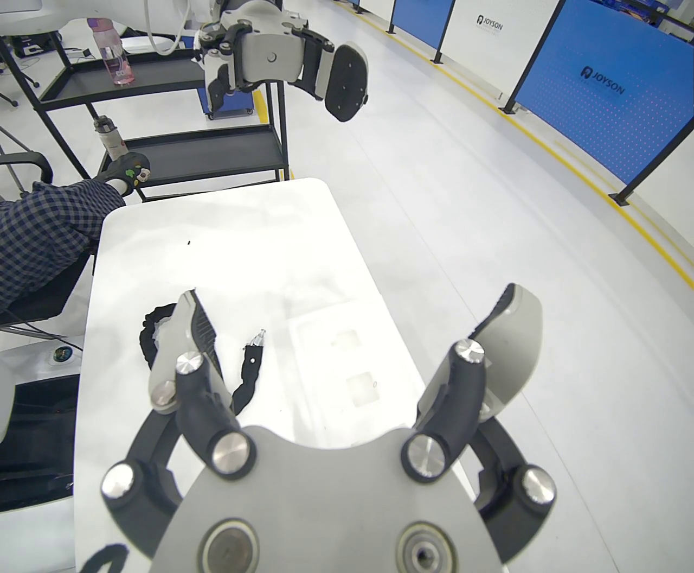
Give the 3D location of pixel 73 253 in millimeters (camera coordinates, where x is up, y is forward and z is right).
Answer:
(53, 604, -656)

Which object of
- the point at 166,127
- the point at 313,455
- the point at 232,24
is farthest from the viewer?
the point at 166,127

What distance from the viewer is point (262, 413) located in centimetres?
43.9

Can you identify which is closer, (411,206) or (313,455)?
(313,455)

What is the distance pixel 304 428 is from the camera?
43.2 cm

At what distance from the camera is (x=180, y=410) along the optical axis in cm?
7.0

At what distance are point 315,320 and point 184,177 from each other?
906 millimetres

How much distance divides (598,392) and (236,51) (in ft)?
5.591

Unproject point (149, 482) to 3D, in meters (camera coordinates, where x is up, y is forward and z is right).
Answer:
(-0.053, 0.062, -0.049)

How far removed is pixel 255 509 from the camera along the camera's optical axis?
0.051m

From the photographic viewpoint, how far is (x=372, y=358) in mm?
472

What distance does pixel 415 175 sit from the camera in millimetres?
1838

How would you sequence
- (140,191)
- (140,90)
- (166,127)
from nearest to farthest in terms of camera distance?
(140,90) < (140,191) < (166,127)

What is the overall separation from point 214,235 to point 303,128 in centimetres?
175.7

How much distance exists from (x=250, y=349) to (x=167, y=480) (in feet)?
1.431

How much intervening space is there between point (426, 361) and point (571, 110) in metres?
2.691

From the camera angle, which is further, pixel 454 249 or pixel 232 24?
pixel 454 249

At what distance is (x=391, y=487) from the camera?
0.175 feet

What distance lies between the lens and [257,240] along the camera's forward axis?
25.05 inches

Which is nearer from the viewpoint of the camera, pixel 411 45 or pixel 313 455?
pixel 313 455

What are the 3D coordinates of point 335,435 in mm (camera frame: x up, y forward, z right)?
(-253, 399, -5)

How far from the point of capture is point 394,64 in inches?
123.91

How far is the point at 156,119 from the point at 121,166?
144.1 cm
